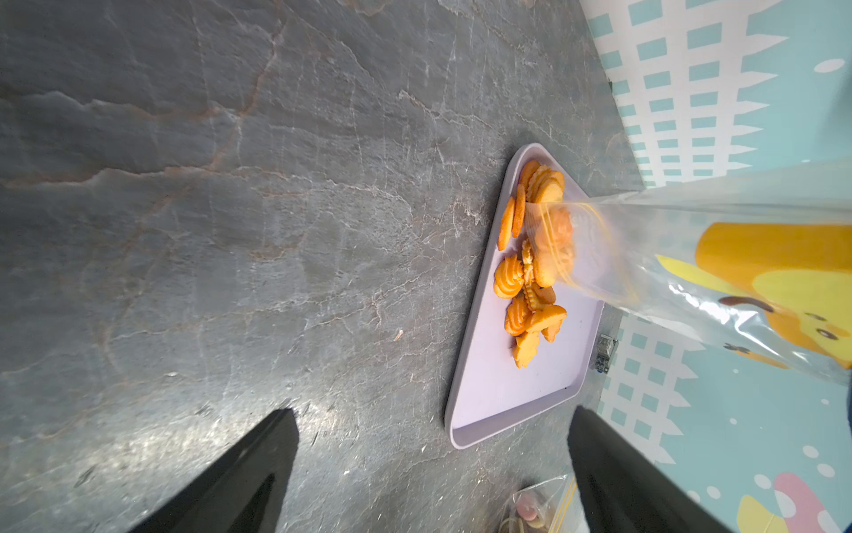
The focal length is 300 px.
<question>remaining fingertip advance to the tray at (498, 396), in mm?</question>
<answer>166 mm in the pointing direction.</answer>
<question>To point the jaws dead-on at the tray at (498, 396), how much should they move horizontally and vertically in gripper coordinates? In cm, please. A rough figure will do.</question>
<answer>The alignment correction needed for the tray at (498, 396) in gripper coordinates is 8 cm right and 19 cm down.</answer>
